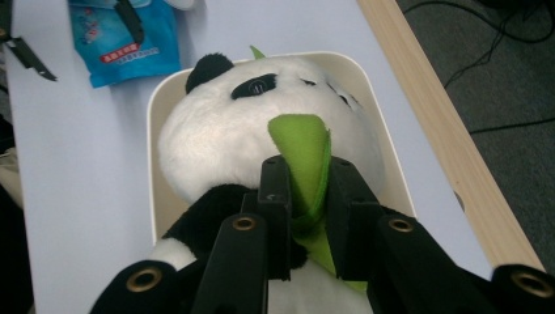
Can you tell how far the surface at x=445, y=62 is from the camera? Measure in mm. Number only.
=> 1365
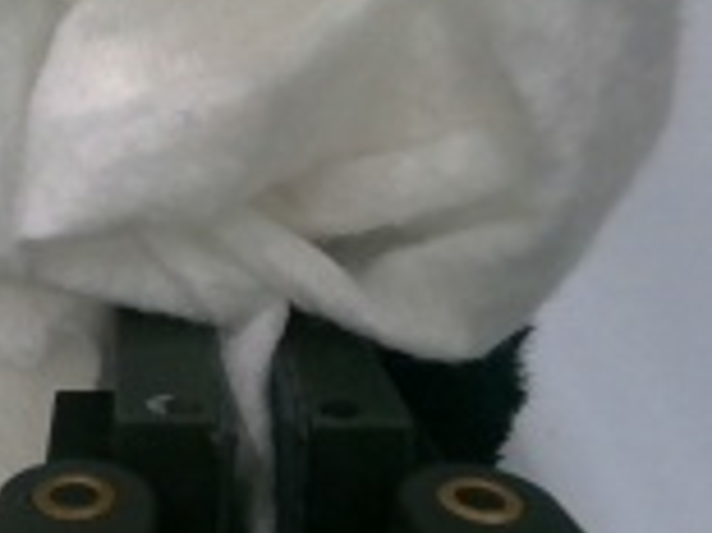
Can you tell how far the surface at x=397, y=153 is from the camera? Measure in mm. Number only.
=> 95
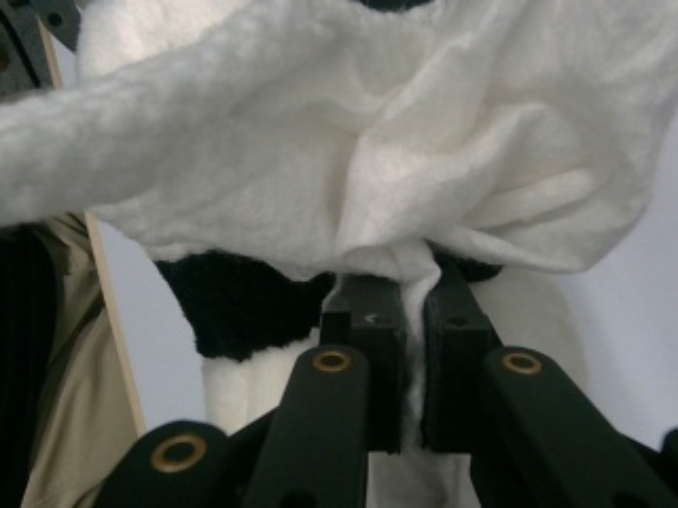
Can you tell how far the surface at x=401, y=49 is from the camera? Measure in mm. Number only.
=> 82
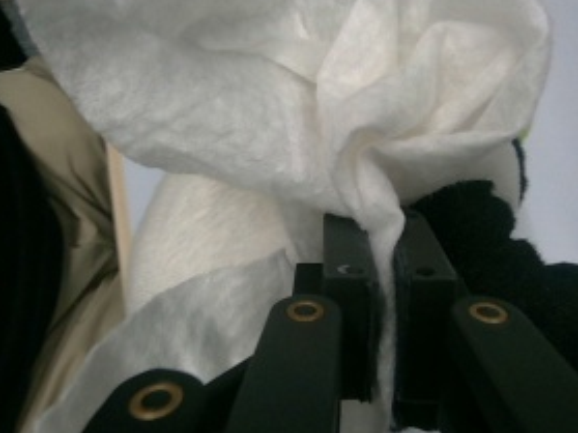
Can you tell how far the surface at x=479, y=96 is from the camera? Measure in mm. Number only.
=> 99
